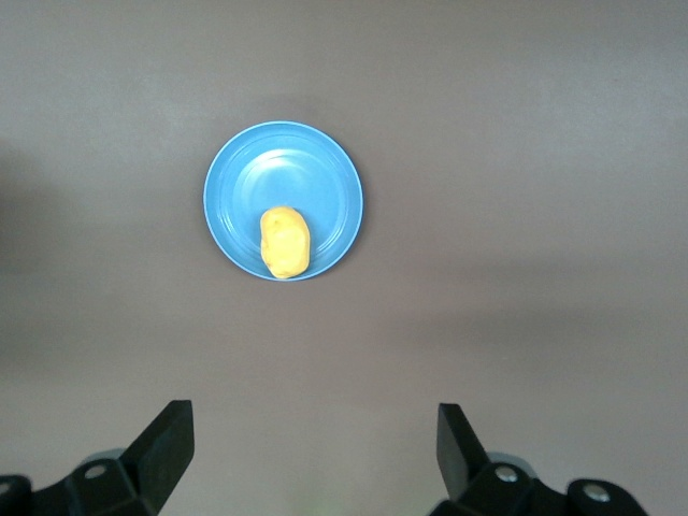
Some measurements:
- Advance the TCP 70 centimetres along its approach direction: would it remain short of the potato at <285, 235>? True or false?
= False.
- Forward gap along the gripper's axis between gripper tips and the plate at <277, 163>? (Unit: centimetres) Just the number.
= 38.6
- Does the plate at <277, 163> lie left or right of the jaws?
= left
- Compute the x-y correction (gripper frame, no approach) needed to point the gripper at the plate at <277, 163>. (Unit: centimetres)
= left by 7.3, up by 13.8
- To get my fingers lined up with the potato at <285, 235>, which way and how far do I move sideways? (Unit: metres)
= left by 0.059
